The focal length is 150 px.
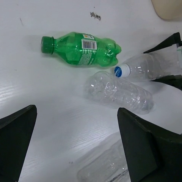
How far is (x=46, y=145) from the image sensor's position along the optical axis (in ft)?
0.918

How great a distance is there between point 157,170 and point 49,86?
0.253 metres

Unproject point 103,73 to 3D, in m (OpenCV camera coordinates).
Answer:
(0.028, -0.040, 0.357)

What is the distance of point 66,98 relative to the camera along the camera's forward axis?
0.308 meters

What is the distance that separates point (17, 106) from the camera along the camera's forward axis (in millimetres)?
260

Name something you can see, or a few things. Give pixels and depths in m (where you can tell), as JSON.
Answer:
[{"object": "green bottle", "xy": [80, 49], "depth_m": 0.268}, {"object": "clear white-capped bottle", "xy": [145, 68]}]

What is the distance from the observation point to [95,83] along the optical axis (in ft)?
1.133

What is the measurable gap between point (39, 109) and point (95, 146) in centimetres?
15.1

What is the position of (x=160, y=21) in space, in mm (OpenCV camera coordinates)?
(220, -221, 481)

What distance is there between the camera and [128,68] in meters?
0.358

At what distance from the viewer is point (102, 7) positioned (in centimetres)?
37.2

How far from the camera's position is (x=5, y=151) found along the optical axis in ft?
0.291

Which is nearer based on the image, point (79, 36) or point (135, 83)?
point (79, 36)

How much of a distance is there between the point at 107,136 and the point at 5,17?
0.321m

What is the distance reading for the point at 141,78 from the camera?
38.9cm

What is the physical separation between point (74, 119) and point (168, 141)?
10.30 inches

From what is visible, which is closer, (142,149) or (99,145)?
(142,149)

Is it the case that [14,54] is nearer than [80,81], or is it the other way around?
[14,54]
